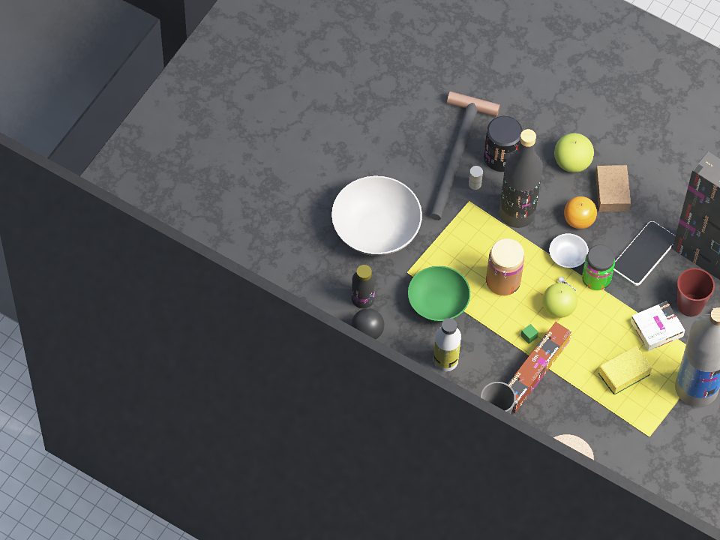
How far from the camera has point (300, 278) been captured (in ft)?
17.283

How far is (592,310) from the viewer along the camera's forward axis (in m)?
5.242

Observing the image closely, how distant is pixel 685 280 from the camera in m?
5.214

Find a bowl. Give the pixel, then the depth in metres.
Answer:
(376, 215), 5.339 metres

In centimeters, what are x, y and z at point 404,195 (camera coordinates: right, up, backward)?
(9.2, 15.5, -532.6)

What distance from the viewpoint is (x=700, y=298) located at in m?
5.252

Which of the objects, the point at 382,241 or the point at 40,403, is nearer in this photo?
the point at 382,241

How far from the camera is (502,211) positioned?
17.439 feet

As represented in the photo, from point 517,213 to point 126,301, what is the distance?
0.830 m

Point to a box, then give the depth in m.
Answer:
(657, 325), 5.196 m

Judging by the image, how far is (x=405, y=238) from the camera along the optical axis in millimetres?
5295

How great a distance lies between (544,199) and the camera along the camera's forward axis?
5369mm

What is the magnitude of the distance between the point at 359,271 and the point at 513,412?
16.36 inches

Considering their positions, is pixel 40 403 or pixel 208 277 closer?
pixel 208 277

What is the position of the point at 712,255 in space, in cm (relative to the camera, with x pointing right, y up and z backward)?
(71.7, 3.0, -523.1)

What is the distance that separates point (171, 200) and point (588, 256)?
877 mm

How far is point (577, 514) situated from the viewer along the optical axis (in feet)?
15.399

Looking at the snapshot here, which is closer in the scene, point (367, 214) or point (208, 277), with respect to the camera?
point (208, 277)

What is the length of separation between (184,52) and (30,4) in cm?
59.9
